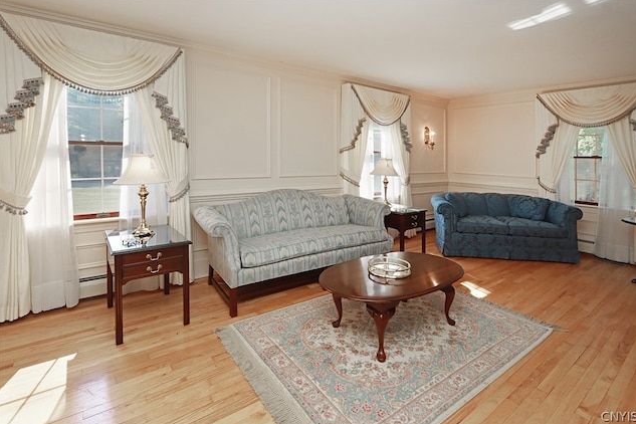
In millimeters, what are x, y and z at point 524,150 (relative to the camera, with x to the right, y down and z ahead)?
(3358, -1002, 5547)

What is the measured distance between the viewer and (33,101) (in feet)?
9.12

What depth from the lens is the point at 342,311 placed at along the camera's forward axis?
2.74m

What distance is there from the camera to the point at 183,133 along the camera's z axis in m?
3.47

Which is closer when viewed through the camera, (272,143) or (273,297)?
(273,297)

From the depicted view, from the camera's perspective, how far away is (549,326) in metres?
2.74

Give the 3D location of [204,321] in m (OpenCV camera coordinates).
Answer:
(-0.95, 0.91, 2.86)

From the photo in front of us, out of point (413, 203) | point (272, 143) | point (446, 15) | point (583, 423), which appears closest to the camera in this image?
point (583, 423)

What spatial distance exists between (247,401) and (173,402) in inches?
16.0

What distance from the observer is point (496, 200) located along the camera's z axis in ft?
17.4

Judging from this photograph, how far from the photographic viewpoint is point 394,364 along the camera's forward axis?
2214 millimetres

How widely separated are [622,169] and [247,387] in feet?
17.7

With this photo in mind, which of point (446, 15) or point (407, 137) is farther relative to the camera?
point (407, 137)

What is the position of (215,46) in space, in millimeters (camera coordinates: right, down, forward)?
(-1091, -1759, 3651)

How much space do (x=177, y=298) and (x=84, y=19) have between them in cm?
260

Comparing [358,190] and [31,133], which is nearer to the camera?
[31,133]

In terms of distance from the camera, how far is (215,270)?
11.4 feet

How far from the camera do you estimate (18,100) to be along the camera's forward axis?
2712 mm

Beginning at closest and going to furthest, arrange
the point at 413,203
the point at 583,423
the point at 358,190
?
the point at 583,423
the point at 358,190
the point at 413,203

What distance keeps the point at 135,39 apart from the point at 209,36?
666 mm

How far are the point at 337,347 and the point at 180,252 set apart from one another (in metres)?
1.40

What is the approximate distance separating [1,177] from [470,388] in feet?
12.1

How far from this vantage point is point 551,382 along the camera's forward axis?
6.75ft
